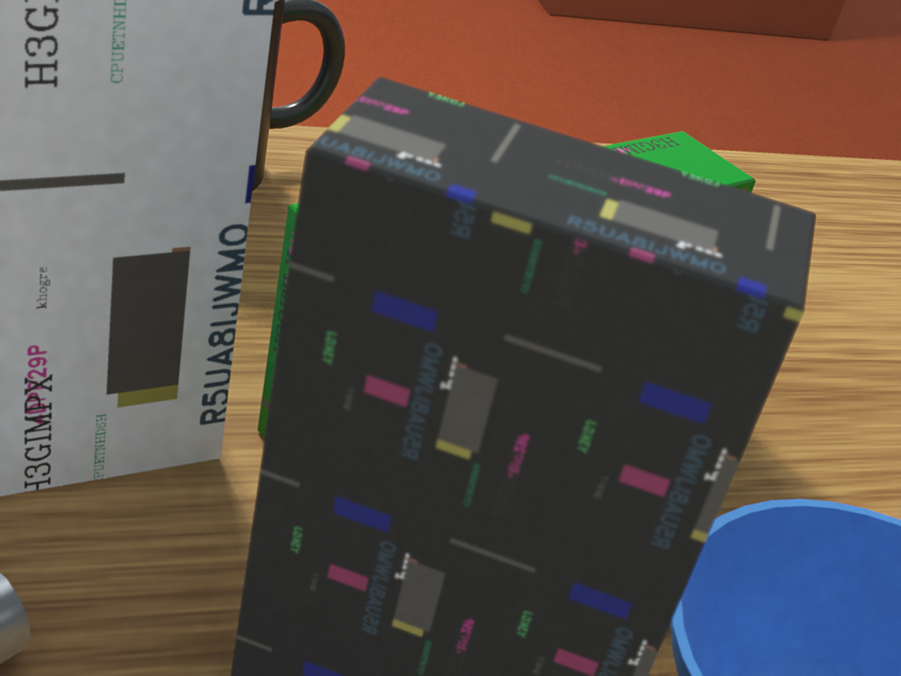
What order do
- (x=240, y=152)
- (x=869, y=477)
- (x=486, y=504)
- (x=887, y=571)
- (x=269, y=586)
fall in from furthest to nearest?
(x=869, y=477), (x=887, y=571), (x=240, y=152), (x=269, y=586), (x=486, y=504)

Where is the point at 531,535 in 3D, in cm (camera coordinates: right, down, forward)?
(1.7, 4.2, 26.8)

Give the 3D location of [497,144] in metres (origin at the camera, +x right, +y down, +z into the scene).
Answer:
(0.009, -0.038, 0.252)

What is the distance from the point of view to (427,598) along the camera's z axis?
0.940ft

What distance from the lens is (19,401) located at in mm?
370

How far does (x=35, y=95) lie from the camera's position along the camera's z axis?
31.6 centimetres

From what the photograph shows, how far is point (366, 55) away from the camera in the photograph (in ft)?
7.776

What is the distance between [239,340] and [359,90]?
182.2 cm

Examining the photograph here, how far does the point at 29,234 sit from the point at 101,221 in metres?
0.019

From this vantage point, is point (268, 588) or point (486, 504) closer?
point (486, 504)

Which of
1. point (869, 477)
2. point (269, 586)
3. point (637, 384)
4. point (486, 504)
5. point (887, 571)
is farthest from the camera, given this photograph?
point (869, 477)

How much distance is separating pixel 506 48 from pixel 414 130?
234.9 centimetres

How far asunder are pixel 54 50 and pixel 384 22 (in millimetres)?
2279

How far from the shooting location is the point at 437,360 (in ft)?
0.826

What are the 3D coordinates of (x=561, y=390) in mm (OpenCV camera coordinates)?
(22, 10, 247)

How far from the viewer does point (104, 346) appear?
0.372 m

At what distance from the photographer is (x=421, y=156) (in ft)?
0.792

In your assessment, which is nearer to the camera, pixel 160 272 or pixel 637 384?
pixel 637 384

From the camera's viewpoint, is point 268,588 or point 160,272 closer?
point 268,588

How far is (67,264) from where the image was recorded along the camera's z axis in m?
0.350

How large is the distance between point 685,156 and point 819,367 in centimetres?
12.9

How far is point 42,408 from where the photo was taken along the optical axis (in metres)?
0.375

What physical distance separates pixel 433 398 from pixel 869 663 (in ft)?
0.688
